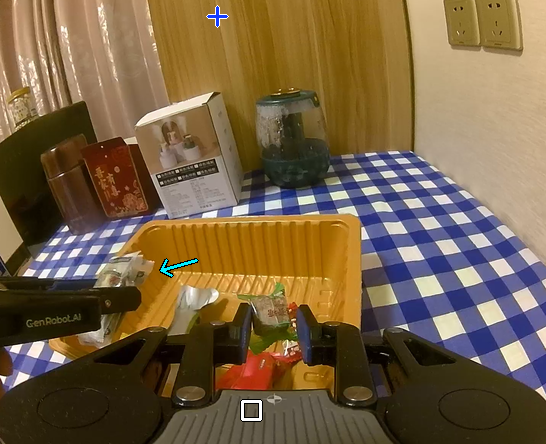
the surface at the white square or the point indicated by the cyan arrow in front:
surface at the white square
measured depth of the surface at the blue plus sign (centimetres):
43.2
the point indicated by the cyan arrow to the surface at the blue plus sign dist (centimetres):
46.4
